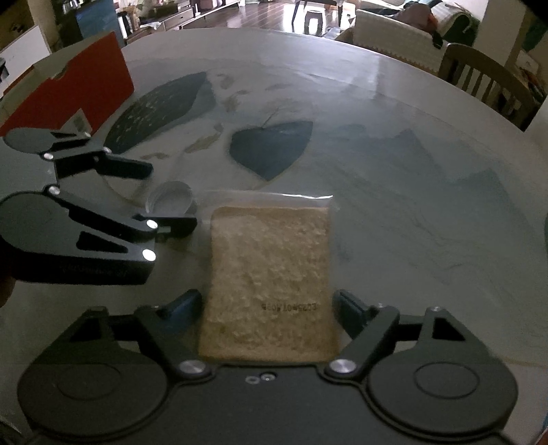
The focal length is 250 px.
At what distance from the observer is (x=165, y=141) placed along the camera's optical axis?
237mm

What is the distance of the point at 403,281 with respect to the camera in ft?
0.559

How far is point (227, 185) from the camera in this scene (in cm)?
20.9

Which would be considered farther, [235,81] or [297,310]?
[235,81]

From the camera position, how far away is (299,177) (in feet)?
0.698

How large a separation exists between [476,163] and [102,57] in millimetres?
481

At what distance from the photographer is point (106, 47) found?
0.666ft

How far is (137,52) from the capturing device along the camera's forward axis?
388 mm

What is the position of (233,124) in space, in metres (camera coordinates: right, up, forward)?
(-0.037, 0.116, 0.245)

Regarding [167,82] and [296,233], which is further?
[167,82]

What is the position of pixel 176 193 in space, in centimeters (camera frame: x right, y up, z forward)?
(-7.8, 3.7, 20.3)

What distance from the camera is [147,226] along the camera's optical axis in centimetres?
13.4

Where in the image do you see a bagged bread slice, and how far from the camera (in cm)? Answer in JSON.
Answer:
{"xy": [271, 284], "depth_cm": 14.0}

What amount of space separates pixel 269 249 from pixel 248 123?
0.157 metres

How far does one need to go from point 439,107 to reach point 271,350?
15.23 inches

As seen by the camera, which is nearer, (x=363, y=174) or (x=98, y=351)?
(x=98, y=351)

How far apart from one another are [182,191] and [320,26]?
3.256m

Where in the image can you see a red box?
(69, 92)

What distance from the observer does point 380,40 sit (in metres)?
1.152
